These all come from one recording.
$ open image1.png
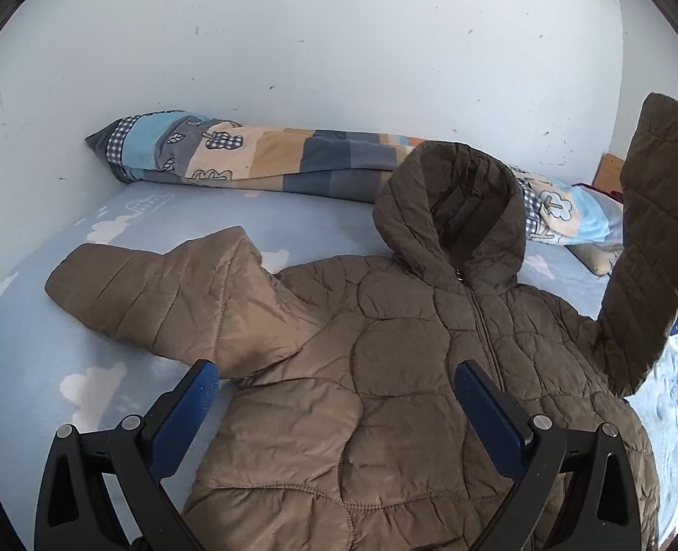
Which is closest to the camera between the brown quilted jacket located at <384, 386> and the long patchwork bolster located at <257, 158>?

the brown quilted jacket

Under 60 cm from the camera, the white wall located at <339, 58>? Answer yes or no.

no

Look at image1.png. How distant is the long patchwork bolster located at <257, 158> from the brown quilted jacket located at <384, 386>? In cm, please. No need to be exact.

around 58 cm

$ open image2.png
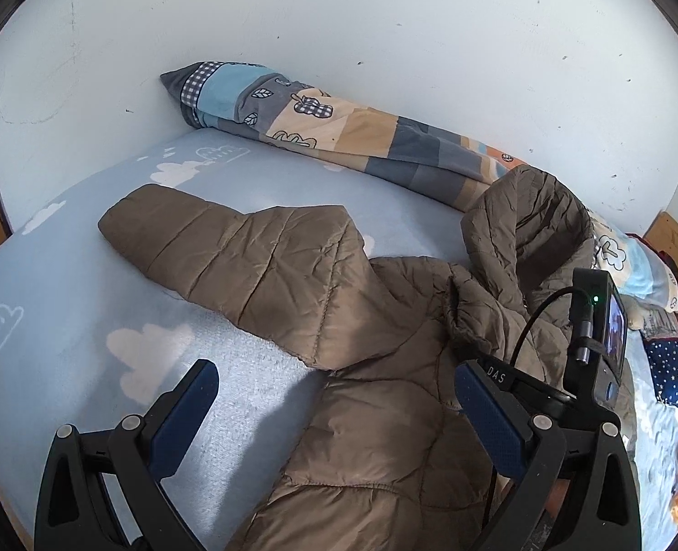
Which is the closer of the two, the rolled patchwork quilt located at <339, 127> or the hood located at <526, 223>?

the hood

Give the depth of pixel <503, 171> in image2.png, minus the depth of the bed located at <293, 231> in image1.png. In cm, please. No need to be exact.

9 cm

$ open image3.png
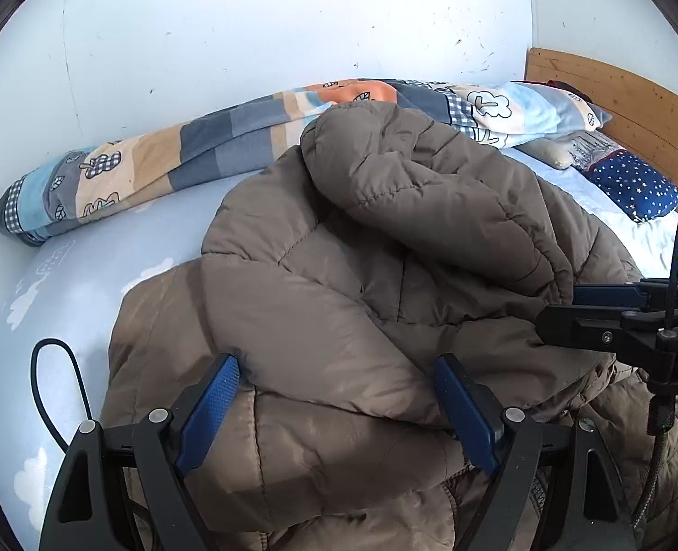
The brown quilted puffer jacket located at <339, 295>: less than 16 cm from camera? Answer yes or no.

yes

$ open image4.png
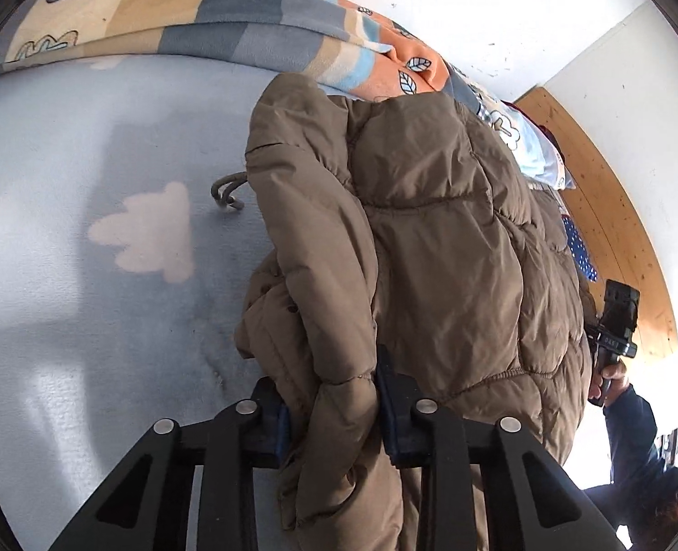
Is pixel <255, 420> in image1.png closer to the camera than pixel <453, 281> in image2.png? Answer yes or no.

yes

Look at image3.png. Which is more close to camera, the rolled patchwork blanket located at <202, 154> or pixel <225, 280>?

pixel <225, 280>

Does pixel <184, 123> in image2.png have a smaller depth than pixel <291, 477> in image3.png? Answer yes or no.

no

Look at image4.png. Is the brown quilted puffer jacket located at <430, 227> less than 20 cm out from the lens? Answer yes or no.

yes

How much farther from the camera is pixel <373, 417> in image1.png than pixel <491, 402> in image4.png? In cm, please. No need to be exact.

8 cm

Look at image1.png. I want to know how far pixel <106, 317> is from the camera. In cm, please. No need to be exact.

around 24 cm

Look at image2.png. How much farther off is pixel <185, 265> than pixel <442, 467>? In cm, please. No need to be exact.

around 11 cm

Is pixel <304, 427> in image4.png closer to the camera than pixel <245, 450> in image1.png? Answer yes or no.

yes

